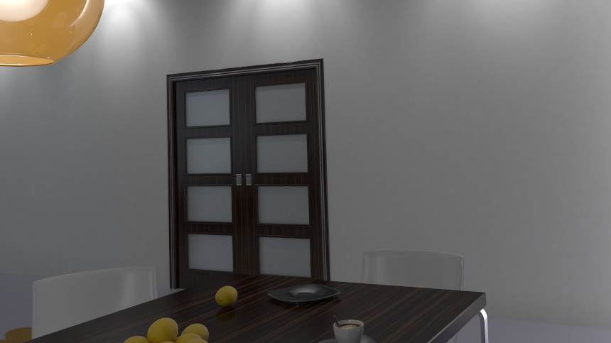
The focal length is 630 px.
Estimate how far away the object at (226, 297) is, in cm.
219.6
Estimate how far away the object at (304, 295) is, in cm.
229.5
